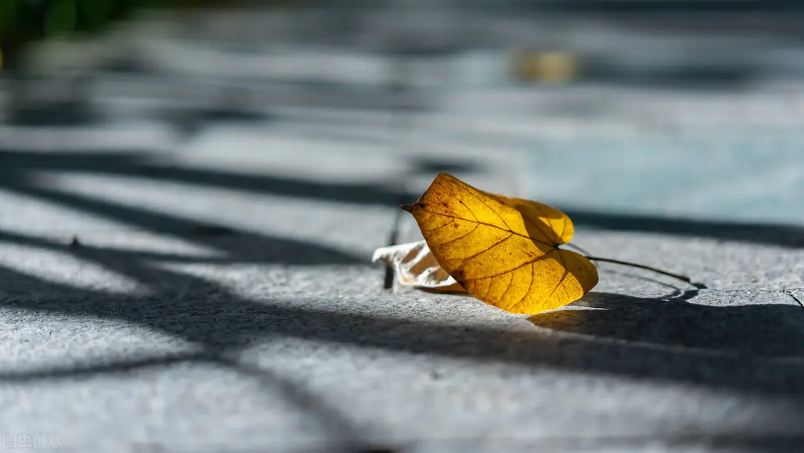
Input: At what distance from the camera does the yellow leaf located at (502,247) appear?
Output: 37.4 centimeters.
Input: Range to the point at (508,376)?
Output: 33.9 centimeters.
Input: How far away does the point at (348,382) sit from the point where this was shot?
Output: 33.9 centimeters.
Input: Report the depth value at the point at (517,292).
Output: 36.9 centimeters.
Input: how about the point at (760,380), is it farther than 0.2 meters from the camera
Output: Yes.
